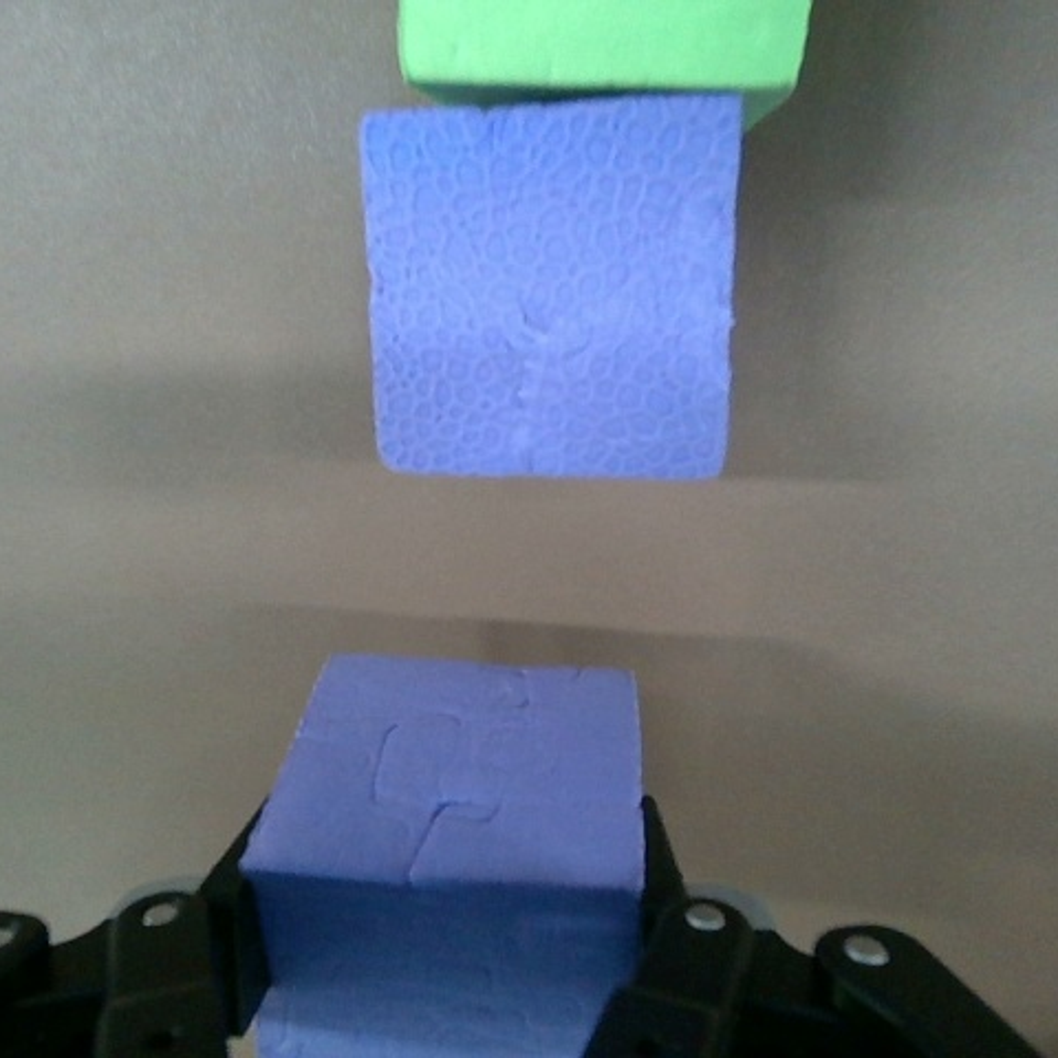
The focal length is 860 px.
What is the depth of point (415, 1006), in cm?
12.6
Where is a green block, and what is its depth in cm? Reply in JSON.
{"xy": [607, 45], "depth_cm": 12.3}
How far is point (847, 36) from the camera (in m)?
0.167
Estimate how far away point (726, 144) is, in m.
0.125
